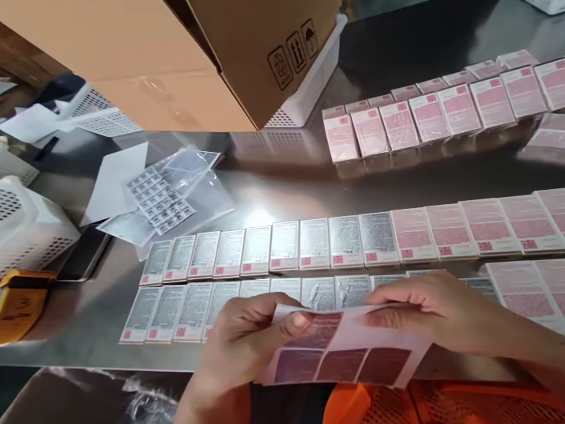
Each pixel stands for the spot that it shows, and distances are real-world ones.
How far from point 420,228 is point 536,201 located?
0.152 metres

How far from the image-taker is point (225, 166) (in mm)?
748

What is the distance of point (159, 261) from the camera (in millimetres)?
474

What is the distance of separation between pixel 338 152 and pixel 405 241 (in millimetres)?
244

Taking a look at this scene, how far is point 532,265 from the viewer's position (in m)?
0.237

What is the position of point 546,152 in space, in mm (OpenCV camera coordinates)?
(429, -131, 342)

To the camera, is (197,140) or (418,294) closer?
(418,294)

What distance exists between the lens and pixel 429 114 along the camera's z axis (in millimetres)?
388

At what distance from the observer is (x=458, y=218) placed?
299 millimetres

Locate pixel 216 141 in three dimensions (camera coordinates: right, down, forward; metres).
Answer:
(-0.202, -0.297, 0.850)

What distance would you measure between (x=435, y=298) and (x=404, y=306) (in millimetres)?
36

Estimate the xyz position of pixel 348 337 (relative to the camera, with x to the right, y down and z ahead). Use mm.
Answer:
(59, 149, 212)

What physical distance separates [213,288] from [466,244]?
1.200 ft

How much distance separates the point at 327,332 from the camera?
20.4 cm

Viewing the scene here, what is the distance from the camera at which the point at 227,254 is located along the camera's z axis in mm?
420

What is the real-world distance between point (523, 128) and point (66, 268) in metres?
0.988

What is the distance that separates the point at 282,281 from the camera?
353 millimetres

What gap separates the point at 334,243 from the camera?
353 millimetres

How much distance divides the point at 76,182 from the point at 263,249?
0.946 meters
